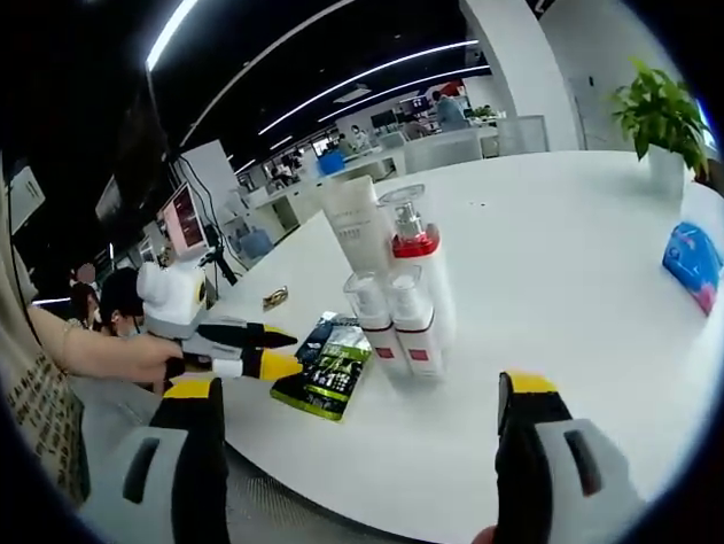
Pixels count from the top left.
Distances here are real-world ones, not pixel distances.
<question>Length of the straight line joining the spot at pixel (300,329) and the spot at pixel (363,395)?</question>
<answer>18 cm</answer>
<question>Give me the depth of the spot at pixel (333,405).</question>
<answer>23 cm</answer>
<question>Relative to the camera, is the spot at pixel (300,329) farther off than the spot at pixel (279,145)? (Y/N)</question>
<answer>N</answer>
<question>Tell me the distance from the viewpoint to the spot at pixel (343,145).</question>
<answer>489 cm</answer>
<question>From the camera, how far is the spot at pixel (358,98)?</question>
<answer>463 cm</answer>
